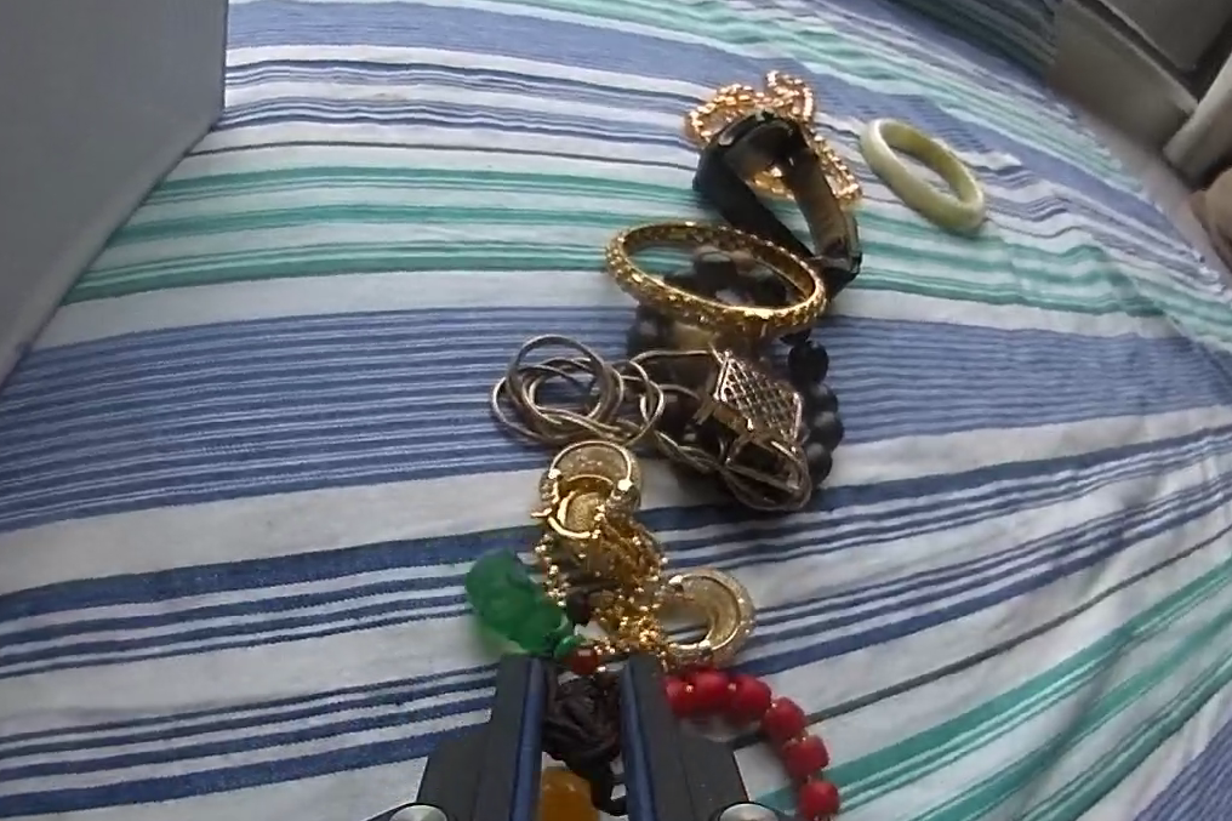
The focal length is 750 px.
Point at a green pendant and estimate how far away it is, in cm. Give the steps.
Pixel: (509, 614)
Edges: (475, 562), (555, 659)
Size in the image = √((555 - 475)² + (659 - 562)²) = 126 px
Physical size ≈ 2.6 cm
Distance = focal length · physical size / size in the image = 750 · 2.6 / 126 = 15.5 cm
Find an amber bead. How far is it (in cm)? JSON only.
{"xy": [566, 814], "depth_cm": 12.6}
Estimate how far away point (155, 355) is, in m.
0.163
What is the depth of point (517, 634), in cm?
14.5
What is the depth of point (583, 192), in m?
0.243
